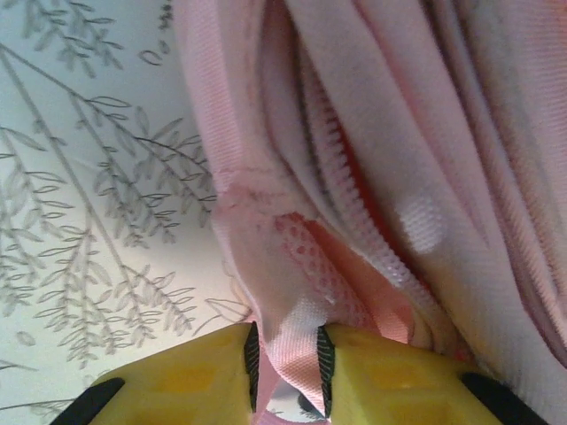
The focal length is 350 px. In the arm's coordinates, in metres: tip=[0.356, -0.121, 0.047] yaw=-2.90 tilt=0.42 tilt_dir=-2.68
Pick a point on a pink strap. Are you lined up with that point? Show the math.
Pink strap: pixel (291, 332)
Spot straight below the gripper: (293, 339)
Gap right in the picture ≈ 0.000 m
Gap up in the picture ≈ 0.002 m
Picture right, in the arm's axes = (cos(yaw), sin(yaw)) = (cos(-2.90), sin(-2.90)) = (-0.971, -0.239)
Picture up, in the arm's axes = (-sin(yaw), cos(yaw)) = (0.239, -0.971)
Move = gap right × picture right + gap up × picture up = 0.000 × (-0.971, -0.239) + 0.002 × (0.239, -0.971) = (0.000, -0.002) m
Target = tip + move = (0.356, -0.121) + (0.000, -0.002) = (0.356, -0.123) m
Length of the move = √(0.000² + (-0.002)²) = 0.002 m
Lined up (within 0.02 m)? 0.002 < 0.02, so yes
